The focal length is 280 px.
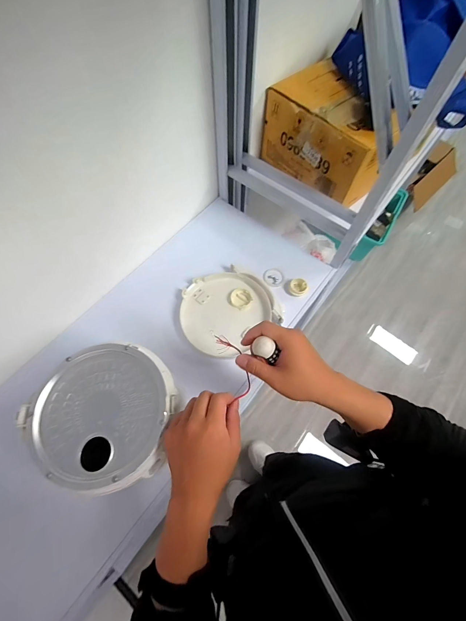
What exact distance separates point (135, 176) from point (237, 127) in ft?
0.905

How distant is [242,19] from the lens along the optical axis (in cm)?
49.4

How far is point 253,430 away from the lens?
55.03 inches

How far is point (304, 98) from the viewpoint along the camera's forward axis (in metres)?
0.736

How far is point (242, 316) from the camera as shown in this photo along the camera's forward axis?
661 millimetres

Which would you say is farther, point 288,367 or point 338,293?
point 338,293

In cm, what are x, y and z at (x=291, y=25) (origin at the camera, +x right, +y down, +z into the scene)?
(14.2, -69.1, 66.1)

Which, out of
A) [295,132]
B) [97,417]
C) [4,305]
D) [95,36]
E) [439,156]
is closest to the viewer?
[97,417]

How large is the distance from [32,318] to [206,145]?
0.594m

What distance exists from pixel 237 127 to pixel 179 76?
0.536 ft

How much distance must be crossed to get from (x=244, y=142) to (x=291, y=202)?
0.643 ft

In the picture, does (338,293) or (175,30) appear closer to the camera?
(175,30)

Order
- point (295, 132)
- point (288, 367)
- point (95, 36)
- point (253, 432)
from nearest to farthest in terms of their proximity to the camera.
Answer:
point (288, 367)
point (95, 36)
point (295, 132)
point (253, 432)

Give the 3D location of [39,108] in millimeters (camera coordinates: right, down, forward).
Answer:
(-349, -366, 506)

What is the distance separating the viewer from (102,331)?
0.664 metres

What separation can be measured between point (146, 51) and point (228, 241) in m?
0.435

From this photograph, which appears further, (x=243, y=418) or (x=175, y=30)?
(x=243, y=418)

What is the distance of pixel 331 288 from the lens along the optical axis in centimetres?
165.5

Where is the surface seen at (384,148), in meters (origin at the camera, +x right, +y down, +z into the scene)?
(0.252, -0.270, 0.457)

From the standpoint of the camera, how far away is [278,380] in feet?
1.160

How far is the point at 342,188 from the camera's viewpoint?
72.9 centimetres

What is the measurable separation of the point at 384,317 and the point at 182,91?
1.915m

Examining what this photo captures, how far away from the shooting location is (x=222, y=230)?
31.91 inches
